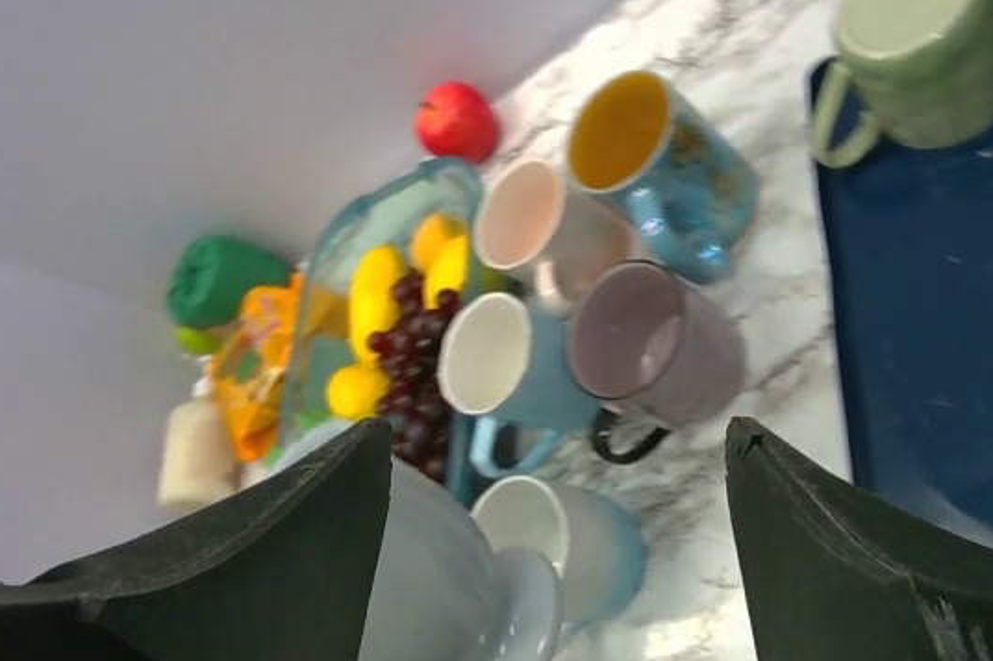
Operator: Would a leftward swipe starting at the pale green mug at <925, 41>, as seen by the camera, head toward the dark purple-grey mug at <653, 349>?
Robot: Yes.
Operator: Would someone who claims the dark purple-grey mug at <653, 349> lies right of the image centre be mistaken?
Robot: No.
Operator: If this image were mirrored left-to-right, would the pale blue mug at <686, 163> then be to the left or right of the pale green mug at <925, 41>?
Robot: Right.
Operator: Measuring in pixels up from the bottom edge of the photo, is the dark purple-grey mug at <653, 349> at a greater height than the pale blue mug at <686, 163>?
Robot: No.
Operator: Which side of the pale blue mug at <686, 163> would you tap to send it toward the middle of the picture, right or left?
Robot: Right.
